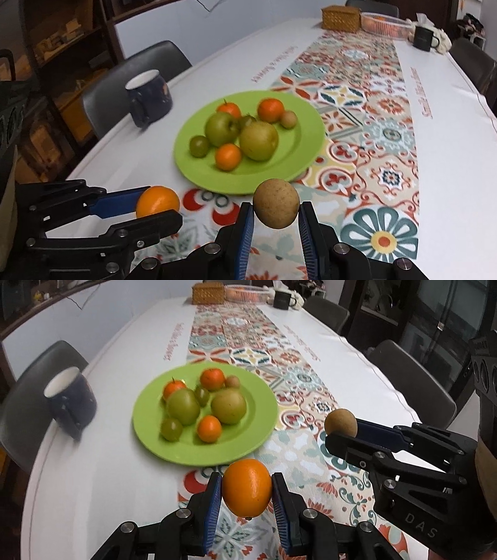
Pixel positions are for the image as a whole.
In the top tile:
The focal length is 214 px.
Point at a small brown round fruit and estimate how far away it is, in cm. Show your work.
Location: (276, 204)
Edges: (265, 226), (286, 181)
Apparent size = sqrt((286 - 265)^2 + (226 - 181)^2) = 50 px
True size ≈ 2.7 cm
Depth = focal length * true size / apparent size = 214 * 2.7 / 50 = 11.6 cm
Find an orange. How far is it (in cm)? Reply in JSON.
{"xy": [157, 202], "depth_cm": 12.6}
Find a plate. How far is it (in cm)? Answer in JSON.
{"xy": [308, 138], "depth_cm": 28.8}
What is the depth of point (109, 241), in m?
0.076
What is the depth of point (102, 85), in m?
0.393
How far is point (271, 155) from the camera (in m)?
0.265
